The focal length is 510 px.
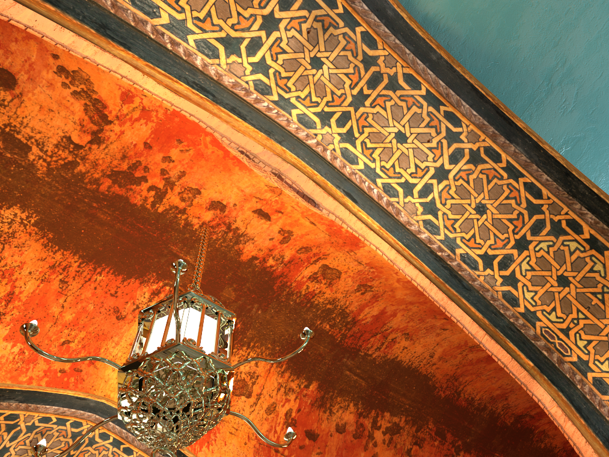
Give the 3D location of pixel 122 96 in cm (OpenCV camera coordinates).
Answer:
(-113, -83, 371)

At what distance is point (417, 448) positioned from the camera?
5127mm

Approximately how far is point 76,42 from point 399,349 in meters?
3.72

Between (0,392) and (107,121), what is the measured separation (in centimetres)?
182

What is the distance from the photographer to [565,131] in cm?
348

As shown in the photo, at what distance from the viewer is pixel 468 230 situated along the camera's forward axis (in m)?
3.17

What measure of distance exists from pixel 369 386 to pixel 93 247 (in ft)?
8.82

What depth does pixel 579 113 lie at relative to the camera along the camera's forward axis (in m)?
3.43

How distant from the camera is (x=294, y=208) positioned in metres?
4.04

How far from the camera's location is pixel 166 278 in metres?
4.39

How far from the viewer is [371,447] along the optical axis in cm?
485

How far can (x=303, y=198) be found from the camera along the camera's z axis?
342 centimetres

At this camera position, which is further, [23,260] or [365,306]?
[365,306]

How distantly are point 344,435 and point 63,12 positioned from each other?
3891 millimetres

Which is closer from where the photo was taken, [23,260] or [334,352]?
[23,260]

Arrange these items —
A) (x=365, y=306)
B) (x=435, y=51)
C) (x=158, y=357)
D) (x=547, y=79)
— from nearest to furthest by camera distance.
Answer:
(x=158, y=357) < (x=435, y=51) < (x=547, y=79) < (x=365, y=306)

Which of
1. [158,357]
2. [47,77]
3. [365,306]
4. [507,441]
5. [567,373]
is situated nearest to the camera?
[158,357]

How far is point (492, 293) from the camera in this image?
10.2 ft

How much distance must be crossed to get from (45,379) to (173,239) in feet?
4.13

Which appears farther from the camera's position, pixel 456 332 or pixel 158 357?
pixel 456 332

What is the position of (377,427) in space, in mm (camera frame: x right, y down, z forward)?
(740, 1983, 4975)

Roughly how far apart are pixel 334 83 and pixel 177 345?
5.72 ft

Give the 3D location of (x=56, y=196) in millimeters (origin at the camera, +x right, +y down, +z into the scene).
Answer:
(-1690, -206, 4144)
